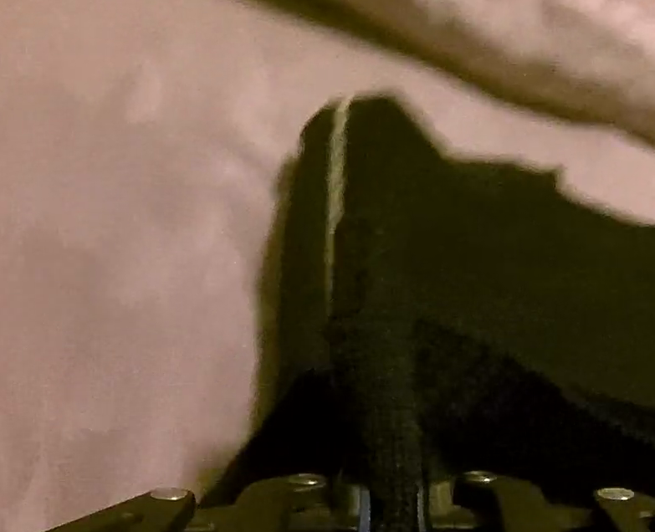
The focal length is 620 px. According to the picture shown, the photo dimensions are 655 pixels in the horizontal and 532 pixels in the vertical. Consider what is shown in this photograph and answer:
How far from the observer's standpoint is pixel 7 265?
0.252 meters

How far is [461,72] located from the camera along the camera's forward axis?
1.906 feet

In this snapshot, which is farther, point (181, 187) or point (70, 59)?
point (70, 59)

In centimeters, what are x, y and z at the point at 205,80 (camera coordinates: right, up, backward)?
(-8.8, 13.2, -42.5)

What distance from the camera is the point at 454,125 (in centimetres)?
48.9

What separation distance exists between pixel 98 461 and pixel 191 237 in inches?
5.15

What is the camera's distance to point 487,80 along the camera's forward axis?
1.893 ft

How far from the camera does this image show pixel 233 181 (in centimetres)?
34.5

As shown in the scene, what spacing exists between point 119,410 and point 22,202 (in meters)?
0.131

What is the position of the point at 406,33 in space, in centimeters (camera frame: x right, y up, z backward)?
(7.2, 22.2, -56.3)

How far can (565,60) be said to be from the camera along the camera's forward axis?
1.821ft

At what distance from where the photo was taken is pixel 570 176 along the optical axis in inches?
19.33

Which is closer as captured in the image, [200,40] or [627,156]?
[200,40]

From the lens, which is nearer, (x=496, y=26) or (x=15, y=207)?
(x=15, y=207)

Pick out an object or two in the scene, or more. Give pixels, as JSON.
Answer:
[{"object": "small black knitted garment", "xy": [593, 290]}]

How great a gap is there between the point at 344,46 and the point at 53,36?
0.259 meters

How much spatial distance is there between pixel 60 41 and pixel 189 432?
33.2 centimetres

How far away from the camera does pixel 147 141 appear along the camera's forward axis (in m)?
0.351
